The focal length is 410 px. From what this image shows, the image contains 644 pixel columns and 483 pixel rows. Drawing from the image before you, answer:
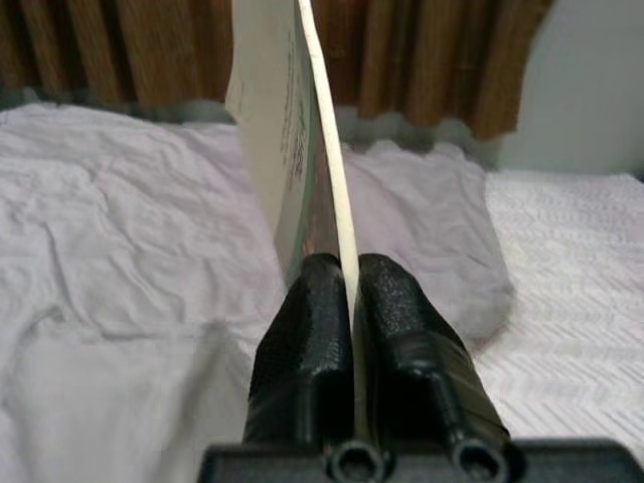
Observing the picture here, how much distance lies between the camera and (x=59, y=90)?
1046 mm

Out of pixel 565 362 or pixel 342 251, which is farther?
pixel 565 362

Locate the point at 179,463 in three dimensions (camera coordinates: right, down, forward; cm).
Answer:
(-10.9, 17.3, 31.2)

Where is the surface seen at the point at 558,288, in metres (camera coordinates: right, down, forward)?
(0.358, 0.074, 0.609)

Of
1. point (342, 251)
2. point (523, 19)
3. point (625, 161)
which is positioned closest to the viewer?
point (342, 251)

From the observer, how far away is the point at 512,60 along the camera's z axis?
2.741 feet

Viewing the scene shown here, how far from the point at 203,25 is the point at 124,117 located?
0.308m

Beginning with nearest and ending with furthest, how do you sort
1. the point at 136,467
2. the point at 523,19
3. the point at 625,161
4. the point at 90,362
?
the point at 136,467
the point at 90,362
the point at 523,19
the point at 625,161

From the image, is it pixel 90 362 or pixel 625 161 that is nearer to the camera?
pixel 90 362

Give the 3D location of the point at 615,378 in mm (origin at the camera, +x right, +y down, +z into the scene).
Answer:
(331, 157, 456)

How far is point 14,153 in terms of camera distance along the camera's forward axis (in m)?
0.874

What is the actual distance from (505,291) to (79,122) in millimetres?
1051

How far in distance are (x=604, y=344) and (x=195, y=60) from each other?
40.42 inches

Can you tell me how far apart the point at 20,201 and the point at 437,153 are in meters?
0.865

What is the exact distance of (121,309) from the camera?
0.507 metres

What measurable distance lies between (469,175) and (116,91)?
88.2cm

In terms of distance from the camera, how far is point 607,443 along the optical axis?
0.169 ft

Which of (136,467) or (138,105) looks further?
(138,105)

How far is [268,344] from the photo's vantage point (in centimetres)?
7.2

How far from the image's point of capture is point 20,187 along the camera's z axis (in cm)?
75.0

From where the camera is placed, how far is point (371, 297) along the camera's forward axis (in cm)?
7.5

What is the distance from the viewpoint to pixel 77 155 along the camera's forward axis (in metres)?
0.878

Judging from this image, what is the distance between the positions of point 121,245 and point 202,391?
35.4cm
